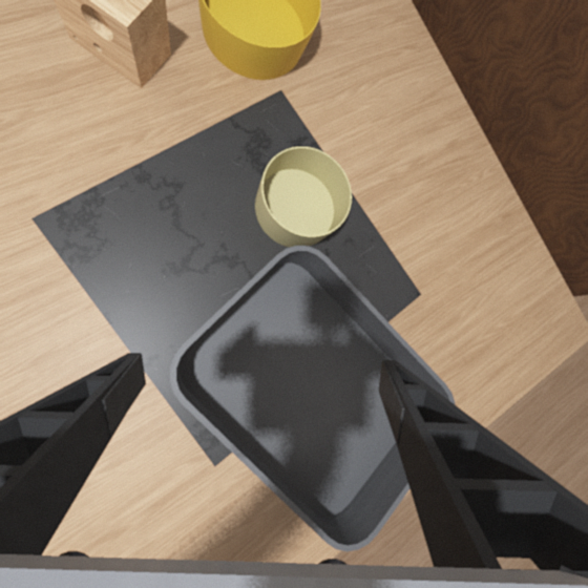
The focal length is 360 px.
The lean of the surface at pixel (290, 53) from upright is 5°.
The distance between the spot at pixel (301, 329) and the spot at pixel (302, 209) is 15 centimetres.
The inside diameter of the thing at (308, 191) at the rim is 10 centimetres.
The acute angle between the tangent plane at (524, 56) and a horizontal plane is 90°.
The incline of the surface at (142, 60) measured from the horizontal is 90°.
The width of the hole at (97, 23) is 3 centimetres.
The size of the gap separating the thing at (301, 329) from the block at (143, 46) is 25 centimetres.
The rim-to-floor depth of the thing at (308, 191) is 5 centimetres.
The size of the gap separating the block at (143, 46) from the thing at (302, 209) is 17 centimetres.
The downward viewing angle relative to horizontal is 74°.
